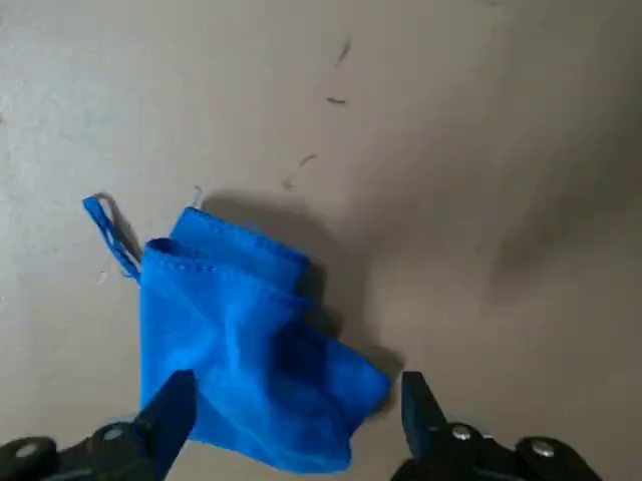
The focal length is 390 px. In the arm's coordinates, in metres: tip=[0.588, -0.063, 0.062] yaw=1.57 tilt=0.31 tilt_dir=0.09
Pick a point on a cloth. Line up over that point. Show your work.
Cloth: pixel (237, 350)
Going straight down, the gripper lands at: (303, 301)
Error right in the picture ≈ -0.028 m
Error up in the picture ≈ 0.004 m
Picture right, in the arm's axes = (cos(yaw), sin(yaw)) = (cos(1.57), sin(1.57)) = (0.001, 1.000)
Picture up, in the arm's axes = (-sin(yaw), cos(yaw)) = (-1.000, 0.001)
Move = error right · picture right + error up · picture up = -0.028 · (0.001, 1.000) + 0.004 · (-1.000, 0.001) = (-0.004, -0.028) m
Target = tip + move = (0.588, -0.063) + (-0.004, -0.028) = (0.584, -0.091) m
Length of the move = √((-0.004)² + (-0.028)²) = 0.028 m
Lined up already (within 0.02 m)? 0.028 ≥ 0.02, so no
